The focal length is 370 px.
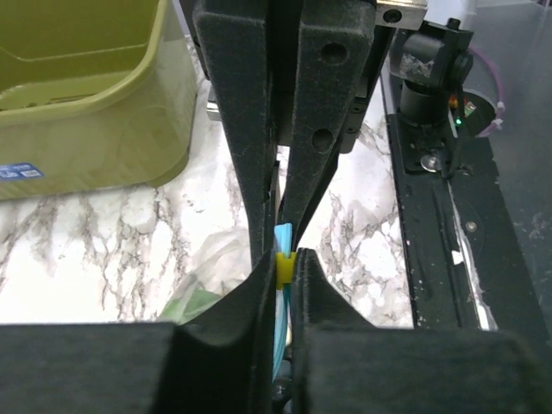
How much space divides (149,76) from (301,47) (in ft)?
1.10

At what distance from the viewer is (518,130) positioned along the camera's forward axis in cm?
47.1

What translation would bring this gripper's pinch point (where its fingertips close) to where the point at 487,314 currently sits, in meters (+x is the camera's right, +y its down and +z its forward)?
(0.206, 0.087, 0.204)

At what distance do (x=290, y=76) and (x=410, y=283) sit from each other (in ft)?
1.06

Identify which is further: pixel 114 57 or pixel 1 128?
pixel 114 57

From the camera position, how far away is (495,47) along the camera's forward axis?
0.57 meters

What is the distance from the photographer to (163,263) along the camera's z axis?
45.2 cm

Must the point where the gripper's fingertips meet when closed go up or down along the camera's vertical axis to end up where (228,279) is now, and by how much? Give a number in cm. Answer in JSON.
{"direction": "down", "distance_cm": 6.2}

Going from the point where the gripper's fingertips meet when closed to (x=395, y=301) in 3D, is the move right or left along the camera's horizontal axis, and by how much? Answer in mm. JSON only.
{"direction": "right", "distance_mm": 120}

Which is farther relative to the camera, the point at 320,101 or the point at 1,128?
the point at 1,128

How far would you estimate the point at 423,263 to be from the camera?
1.303 feet

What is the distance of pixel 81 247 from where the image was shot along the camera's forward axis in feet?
1.59

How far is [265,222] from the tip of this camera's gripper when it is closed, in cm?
1.7

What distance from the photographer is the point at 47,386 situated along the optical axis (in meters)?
0.03

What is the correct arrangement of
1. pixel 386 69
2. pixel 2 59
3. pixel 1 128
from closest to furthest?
1. pixel 1 128
2. pixel 386 69
3. pixel 2 59

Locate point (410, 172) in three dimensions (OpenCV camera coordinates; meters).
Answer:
(0.171, -0.044, 0.461)

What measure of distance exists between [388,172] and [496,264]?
0.17 metres

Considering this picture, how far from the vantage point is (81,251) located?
1.580 ft

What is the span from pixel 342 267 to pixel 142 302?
0.23 meters

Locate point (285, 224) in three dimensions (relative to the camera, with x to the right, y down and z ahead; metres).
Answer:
(0.004, 0.007, 0.150)

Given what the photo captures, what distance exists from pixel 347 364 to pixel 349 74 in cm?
10.0

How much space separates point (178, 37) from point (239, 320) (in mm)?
503

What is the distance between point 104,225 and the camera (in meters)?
0.50

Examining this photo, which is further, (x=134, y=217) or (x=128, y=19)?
(x=128, y=19)

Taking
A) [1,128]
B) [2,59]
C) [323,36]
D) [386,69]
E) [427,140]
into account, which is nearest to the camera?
[323,36]

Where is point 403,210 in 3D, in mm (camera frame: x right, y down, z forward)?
(153, 5, 438)

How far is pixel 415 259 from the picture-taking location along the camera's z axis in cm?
40.1
